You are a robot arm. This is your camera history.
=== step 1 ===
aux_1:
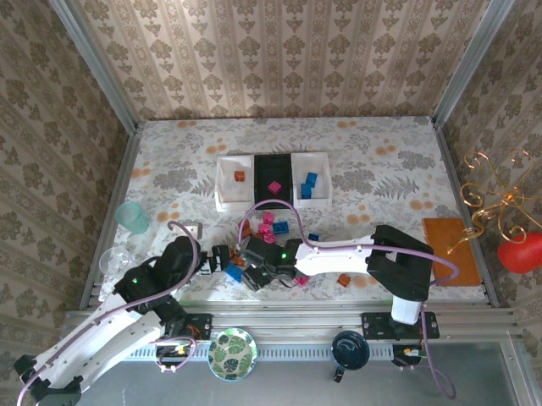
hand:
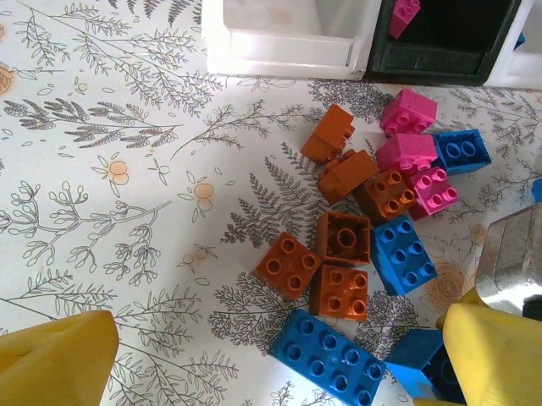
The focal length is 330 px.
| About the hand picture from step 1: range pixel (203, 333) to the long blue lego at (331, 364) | 7.8 centimetres |
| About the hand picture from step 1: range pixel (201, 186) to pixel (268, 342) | 11.2 centimetres |
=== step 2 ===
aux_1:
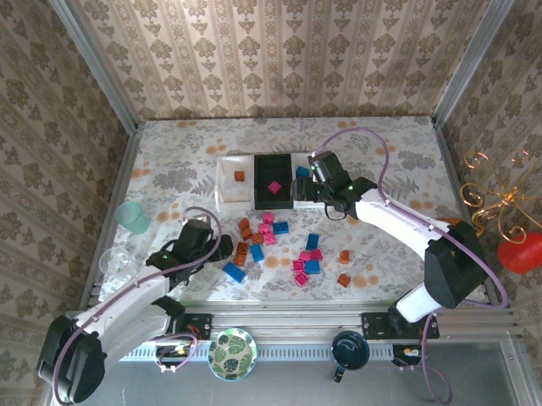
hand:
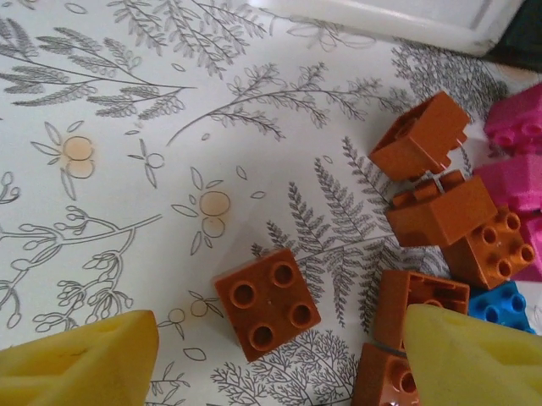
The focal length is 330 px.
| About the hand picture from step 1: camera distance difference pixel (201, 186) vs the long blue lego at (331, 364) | 3.7 centimetres |
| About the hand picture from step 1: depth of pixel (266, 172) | 24.3 centimetres |
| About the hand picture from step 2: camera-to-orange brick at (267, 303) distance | 12.4 centimetres |
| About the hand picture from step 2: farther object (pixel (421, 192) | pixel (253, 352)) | pixel (421, 192) |
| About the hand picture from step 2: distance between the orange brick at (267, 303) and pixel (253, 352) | 1.8 centimetres |
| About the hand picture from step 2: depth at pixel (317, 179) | 15.6 centimetres |
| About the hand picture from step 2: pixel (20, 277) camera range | 11.8 centimetres |
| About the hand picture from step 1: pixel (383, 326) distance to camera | 22.6 centimetres |
